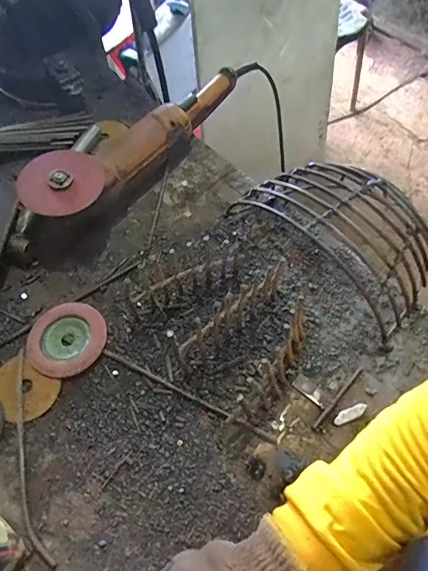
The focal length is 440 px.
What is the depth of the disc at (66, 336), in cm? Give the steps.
Opposite edges: (26, 341), (106, 341)
Physical span: about 9.3 cm
Apparent span = 106 - 26 = 80 px
Distance = focal length * physical span / apparent span = 440 * 9.3 / 80 = 51.2 cm
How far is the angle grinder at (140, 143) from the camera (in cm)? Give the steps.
Opposite edges: (16, 190), (235, 86)
Physical span: about 34.3 cm
Apparent span = sqrt((235 - 16)^2 + (190 - 86)^2) = 242 px
Distance = focal length * physical span / apparent span = 440 * 34.3 / 242 = 62.4 cm
